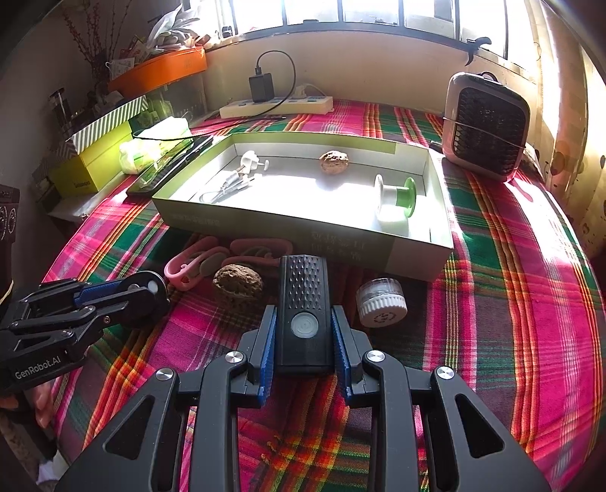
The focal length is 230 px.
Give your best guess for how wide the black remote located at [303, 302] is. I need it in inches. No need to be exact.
1 in
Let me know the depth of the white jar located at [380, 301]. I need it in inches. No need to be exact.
4 in
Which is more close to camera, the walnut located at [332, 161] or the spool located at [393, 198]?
The spool
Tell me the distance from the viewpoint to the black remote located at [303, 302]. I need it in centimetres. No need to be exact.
11 cm
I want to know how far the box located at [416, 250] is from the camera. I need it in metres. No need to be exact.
0.12 m
